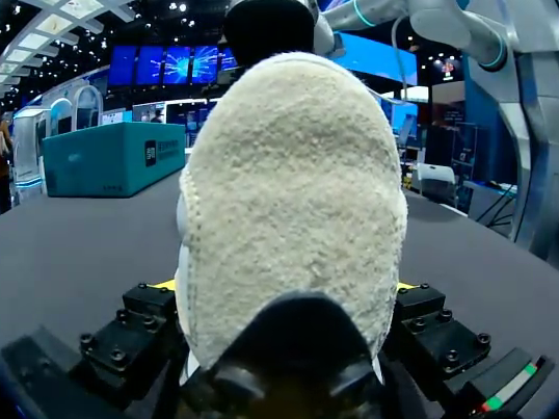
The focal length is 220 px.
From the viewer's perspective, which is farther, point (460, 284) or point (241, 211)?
point (460, 284)

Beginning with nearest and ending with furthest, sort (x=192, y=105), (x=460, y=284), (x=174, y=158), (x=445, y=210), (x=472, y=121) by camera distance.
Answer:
1. (x=460, y=284)
2. (x=445, y=210)
3. (x=174, y=158)
4. (x=472, y=121)
5. (x=192, y=105)

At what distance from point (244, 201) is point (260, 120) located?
2.1 centimetres

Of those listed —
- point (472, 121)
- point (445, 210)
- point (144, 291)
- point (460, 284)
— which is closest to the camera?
point (144, 291)

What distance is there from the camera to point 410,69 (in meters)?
2.01

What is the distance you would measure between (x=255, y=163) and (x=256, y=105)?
16 millimetres

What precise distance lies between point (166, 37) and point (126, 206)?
6331 millimetres

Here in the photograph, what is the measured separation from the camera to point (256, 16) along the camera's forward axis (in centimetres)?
11.0

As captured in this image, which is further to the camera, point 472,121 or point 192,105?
point 192,105

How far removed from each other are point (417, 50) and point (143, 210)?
19.905 feet

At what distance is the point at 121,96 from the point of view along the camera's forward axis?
4.19 meters

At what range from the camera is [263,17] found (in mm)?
111

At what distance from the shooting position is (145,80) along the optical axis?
4.24 metres

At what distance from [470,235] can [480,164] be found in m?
2.08

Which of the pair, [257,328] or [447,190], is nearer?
[257,328]

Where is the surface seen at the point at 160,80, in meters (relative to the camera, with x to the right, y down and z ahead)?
(-3.142, -3.233, 4.341)

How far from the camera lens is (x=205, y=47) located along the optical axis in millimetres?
4292

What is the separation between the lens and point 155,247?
195 mm

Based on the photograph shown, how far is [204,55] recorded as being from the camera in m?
4.37

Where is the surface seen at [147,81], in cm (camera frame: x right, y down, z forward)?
(-354.6, -324.1, 425.5)

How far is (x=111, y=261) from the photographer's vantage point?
0.16m

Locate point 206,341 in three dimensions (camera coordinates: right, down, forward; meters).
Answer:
(-0.021, 0.037, 0.052)

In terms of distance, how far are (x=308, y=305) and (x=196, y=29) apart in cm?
644.3
